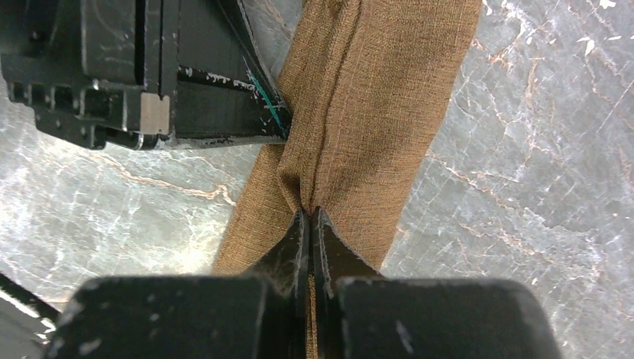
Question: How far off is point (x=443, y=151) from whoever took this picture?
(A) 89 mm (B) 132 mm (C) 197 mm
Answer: C

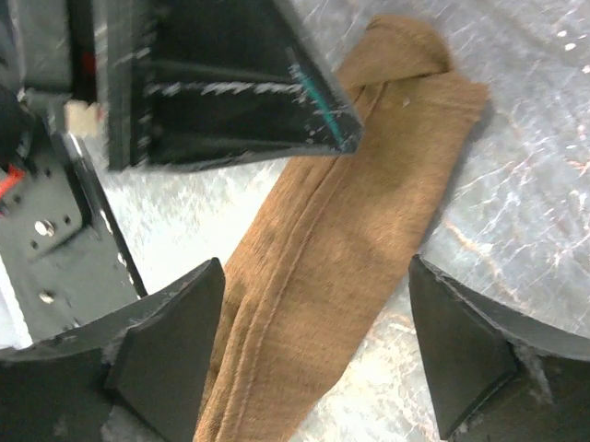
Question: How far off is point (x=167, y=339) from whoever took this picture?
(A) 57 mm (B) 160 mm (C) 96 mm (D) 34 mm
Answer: C

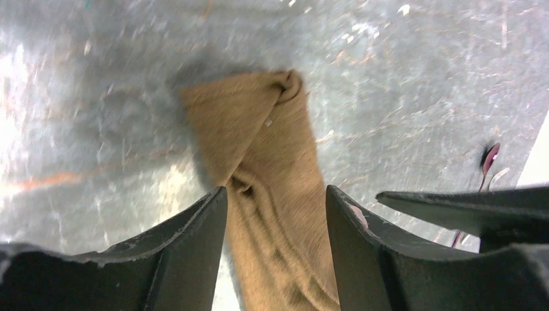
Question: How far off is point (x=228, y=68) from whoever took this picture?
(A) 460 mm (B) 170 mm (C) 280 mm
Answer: B

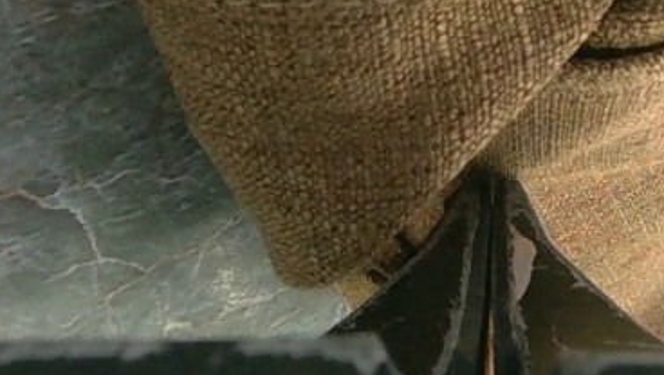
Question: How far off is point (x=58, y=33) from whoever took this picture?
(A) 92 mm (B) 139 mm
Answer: A

